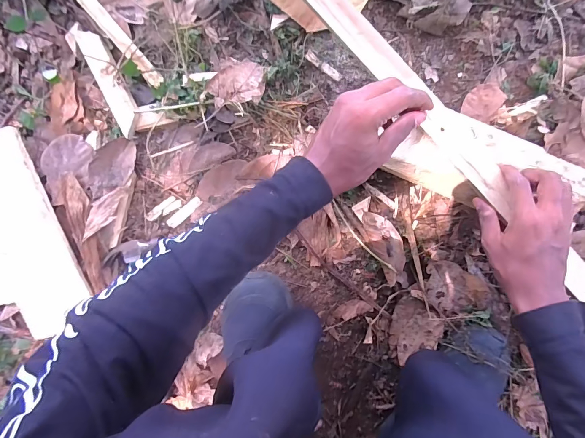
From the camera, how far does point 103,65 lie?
1.623ft

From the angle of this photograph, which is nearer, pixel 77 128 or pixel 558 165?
pixel 558 165

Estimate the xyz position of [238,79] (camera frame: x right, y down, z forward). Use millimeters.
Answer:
(-68, -181, 445)

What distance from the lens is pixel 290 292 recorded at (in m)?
0.52

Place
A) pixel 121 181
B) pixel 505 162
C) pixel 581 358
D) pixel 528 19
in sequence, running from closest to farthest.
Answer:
pixel 581 358 < pixel 505 162 < pixel 528 19 < pixel 121 181

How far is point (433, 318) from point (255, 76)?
0.41 meters

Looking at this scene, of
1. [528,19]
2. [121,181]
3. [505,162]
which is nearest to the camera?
[505,162]

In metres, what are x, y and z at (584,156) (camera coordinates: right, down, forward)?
(0.369, -0.079, 0.393)

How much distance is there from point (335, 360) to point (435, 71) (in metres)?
0.45

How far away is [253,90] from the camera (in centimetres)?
44.9

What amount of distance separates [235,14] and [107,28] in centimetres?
18.0

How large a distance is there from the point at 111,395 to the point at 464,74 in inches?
20.45

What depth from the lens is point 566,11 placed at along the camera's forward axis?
396 mm

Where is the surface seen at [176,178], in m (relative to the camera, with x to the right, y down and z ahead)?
(-0.167, -0.060, 0.510)

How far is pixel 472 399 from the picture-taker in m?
0.29

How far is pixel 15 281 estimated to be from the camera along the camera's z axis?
56.1 centimetres

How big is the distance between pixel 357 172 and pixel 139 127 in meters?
0.36

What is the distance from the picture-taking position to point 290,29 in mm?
452

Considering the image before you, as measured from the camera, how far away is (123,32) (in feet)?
1.62

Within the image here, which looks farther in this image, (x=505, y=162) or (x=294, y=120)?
(x=294, y=120)

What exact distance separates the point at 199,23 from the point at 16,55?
0.28 m

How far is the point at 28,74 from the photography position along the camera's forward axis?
531 millimetres

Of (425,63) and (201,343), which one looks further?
(201,343)
